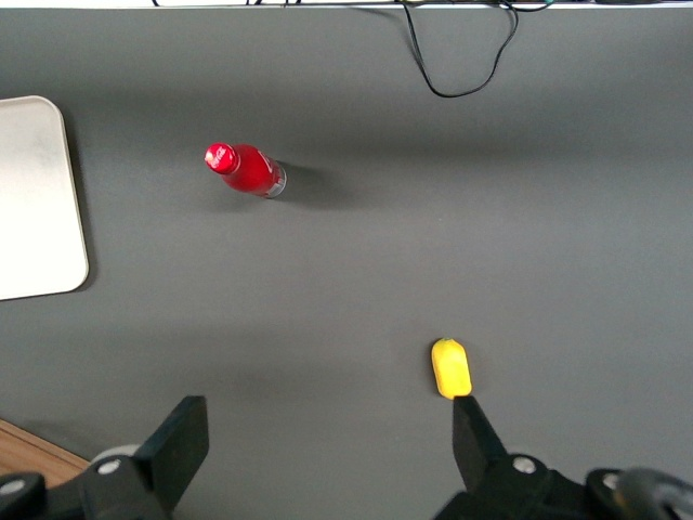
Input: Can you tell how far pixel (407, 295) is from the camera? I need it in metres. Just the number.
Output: 0.610
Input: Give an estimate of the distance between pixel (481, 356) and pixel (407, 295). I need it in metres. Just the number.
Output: 0.140
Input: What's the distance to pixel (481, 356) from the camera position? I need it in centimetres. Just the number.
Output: 61.9
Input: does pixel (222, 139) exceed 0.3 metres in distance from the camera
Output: Yes
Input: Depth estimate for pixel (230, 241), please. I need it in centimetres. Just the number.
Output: 60.3
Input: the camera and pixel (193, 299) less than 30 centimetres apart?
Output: No
